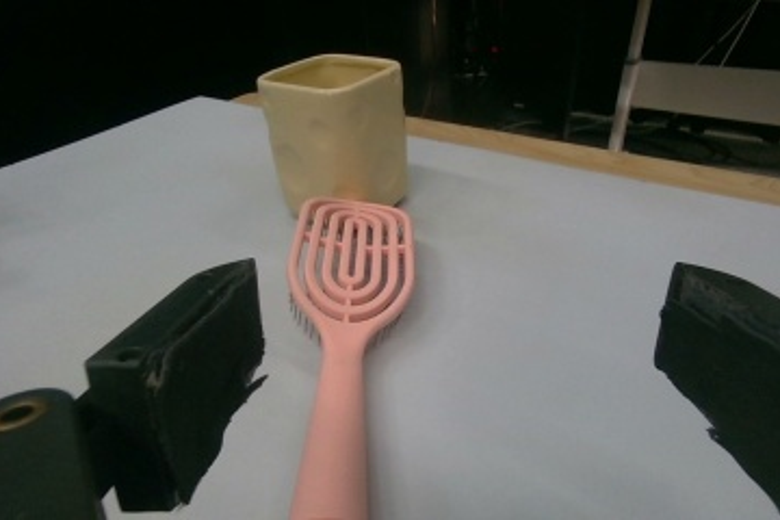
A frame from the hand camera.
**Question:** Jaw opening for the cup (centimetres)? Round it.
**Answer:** 10 centimeters

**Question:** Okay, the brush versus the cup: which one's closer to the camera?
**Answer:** The brush

